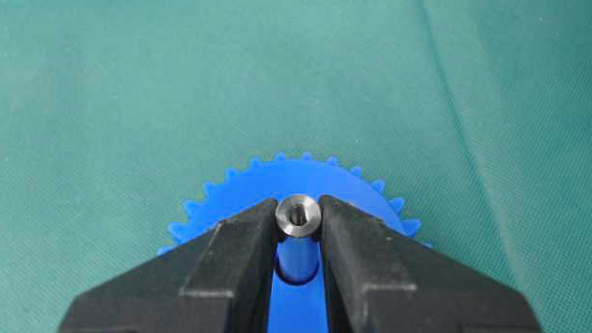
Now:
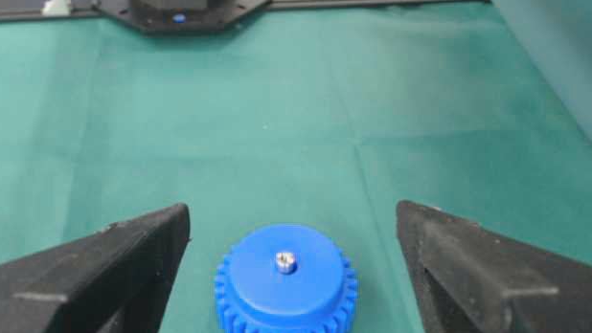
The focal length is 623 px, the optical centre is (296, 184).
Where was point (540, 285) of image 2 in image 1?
on the gripper
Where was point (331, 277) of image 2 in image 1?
hidden
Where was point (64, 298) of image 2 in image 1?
on the gripper
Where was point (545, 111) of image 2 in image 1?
out of view
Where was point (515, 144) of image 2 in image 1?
out of view
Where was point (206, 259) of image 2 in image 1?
[129, 218]
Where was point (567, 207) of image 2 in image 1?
out of view
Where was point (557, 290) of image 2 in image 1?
on the gripper
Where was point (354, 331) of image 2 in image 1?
out of view
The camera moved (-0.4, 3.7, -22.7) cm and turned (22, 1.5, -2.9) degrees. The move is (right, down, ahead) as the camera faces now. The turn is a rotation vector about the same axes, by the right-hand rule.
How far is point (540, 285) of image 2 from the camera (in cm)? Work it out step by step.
In image 1: it moves with the camera, so can't triangulate
Estimated depth ≈ 9.5 cm
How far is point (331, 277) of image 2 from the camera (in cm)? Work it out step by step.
In image 1: hidden, so can't triangulate
Estimated depth ≈ 37.1 cm
